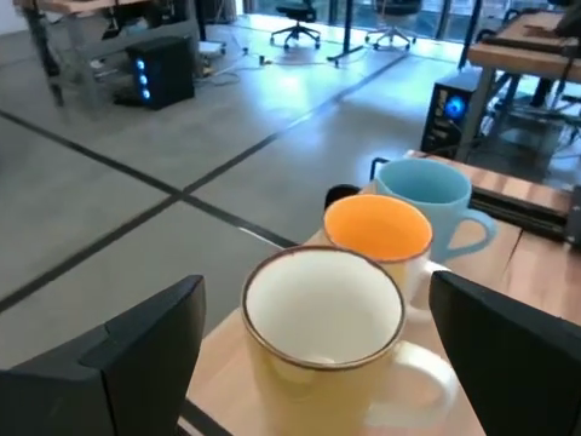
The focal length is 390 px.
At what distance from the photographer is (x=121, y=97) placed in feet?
11.505

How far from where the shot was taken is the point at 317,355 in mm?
213

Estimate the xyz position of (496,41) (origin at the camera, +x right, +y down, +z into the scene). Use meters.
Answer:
(0.980, -0.838, 1.884)

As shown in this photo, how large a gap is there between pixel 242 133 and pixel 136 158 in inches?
31.99

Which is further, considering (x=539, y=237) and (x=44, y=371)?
(x=539, y=237)

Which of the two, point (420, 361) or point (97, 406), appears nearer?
point (97, 406)

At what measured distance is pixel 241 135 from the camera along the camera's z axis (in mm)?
3012

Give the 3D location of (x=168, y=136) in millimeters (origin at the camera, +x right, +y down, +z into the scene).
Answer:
(-940, -629, 2996)

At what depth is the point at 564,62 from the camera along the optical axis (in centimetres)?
164.3

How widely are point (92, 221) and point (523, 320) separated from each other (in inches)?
92.02

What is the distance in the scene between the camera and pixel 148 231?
205.0cm

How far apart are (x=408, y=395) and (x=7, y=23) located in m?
6.620

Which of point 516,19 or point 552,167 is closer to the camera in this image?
point 516,19

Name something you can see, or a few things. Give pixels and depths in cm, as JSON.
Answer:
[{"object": "cream mug", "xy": [326, 317], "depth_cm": 22.8}]

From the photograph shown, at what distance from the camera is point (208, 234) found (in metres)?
2.049

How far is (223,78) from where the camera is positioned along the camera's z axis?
4.097m

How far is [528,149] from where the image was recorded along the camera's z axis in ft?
8.823

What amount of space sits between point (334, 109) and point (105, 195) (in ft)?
6.697
